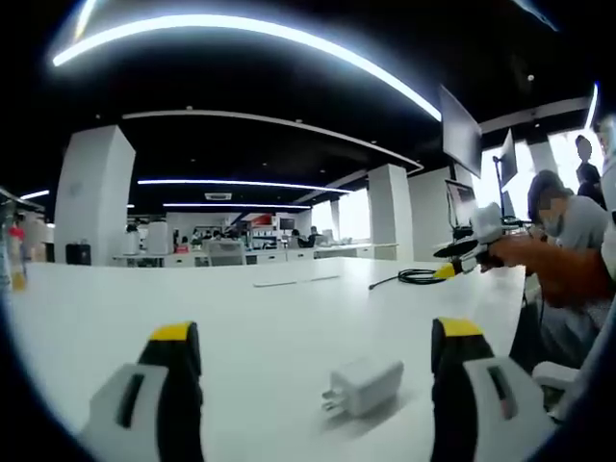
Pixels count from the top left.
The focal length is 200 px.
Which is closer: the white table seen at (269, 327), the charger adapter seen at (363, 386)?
the charger adapter

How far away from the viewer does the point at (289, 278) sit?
~679 mm

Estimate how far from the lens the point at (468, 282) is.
~389 mm

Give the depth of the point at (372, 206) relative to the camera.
~5015 mm

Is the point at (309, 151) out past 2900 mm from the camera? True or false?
true

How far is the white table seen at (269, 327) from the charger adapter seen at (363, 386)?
~214 mm

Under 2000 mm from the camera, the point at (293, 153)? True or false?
false

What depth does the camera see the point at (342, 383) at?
~108 mm

